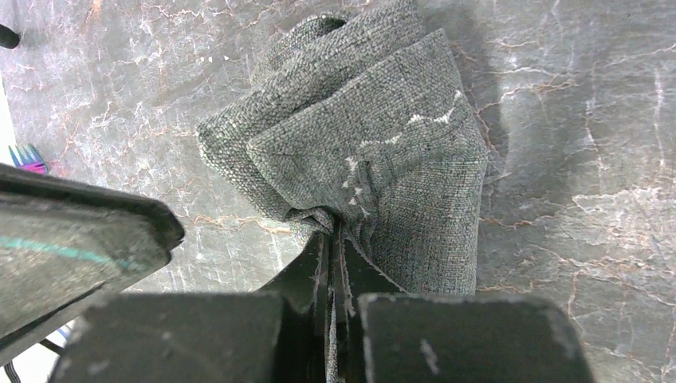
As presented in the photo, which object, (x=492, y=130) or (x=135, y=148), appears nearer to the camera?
(x=492, y=130)

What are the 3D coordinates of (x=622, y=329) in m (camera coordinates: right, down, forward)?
(0.091, 0.044, 0.109)

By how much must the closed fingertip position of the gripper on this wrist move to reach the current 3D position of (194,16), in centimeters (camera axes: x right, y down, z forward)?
(-7.8, -11.6, 4.3)

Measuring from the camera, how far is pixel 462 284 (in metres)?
0.126

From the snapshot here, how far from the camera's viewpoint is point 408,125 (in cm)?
11.1

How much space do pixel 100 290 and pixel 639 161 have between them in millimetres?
151

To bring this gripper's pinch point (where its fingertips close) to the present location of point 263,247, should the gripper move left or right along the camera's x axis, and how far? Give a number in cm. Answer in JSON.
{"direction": "left", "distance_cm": 4.1}

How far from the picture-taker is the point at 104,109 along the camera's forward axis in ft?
0.909

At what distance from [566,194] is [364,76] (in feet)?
0.246

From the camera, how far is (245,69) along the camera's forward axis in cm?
17.9

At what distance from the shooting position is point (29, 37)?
1.092ft

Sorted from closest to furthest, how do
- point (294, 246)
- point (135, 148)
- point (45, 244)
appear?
point (45, 244) → point (294, 246) → point (135, 148)

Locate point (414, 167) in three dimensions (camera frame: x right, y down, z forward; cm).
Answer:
(2.7, -0.9, 12.1)

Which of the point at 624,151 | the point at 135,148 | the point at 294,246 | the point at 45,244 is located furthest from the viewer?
the point at 135,148

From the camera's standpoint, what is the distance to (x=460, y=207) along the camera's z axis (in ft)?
0.389

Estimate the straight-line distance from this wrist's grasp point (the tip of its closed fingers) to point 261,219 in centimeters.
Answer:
6.2

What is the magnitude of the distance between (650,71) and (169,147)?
245mm

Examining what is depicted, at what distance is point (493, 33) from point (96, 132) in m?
0.316

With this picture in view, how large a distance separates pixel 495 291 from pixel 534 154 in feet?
0.173

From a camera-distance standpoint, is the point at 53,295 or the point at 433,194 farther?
the point at 433,194

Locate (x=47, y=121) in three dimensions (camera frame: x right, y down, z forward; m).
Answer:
(-0.299, -0.073, 0.353)

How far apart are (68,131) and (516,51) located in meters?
0.383

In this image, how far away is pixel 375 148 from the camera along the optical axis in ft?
0.374

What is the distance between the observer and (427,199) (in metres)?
0.122

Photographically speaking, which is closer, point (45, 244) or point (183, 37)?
point (45, 244)

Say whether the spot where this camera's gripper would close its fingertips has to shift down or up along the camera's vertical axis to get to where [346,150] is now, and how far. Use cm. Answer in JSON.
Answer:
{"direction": "up", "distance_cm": 3.1}

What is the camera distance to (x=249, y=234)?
0.672 feet
